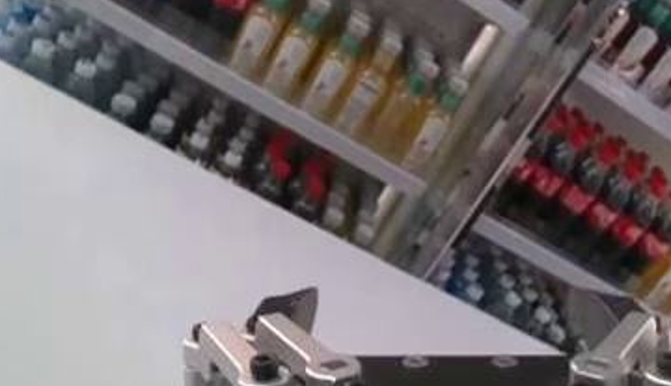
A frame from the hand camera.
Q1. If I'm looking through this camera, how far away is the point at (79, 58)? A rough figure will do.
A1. Approximately 48 inches.

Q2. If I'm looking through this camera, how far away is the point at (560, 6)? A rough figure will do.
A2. Approximately 39 inches.

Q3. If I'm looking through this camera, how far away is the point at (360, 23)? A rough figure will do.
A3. Approximately 43 inches.

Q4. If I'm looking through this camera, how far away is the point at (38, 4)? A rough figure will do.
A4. Approximately 51 inches.

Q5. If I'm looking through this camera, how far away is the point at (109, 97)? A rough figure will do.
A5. Approximately 48 inches.

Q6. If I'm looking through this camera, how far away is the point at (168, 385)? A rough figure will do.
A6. Approximately 15 inches.

